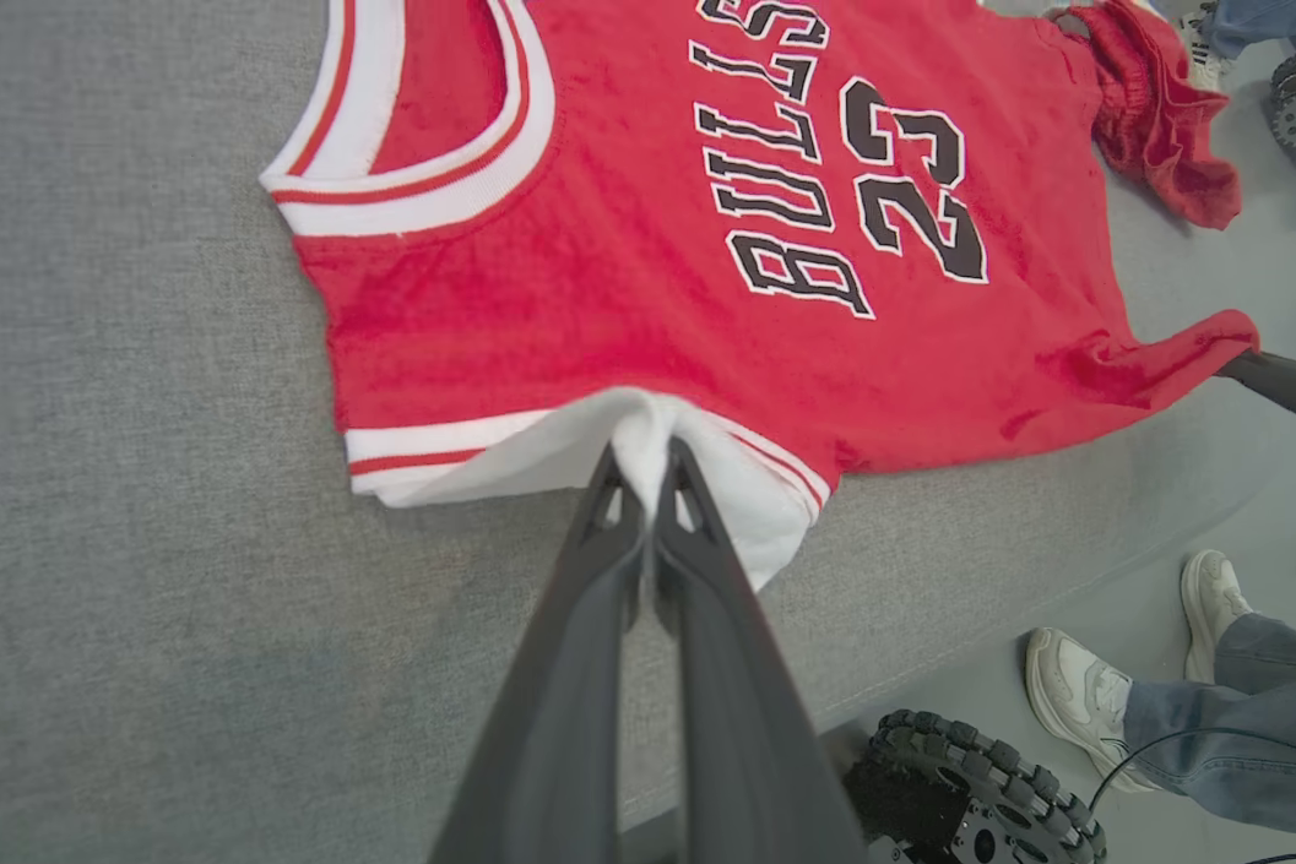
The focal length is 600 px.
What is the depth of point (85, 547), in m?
0.132
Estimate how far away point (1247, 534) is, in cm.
105.8
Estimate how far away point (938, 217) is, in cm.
27.4
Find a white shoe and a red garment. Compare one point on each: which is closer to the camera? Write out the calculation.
White shoe: pixel (1078, 688), depth: about 68.1 cm
Red garment: pixel (1154, 118), depth: about 36.2 cm
Compare the depths: 36.2 < 68.1
Closer to the camera: red garment
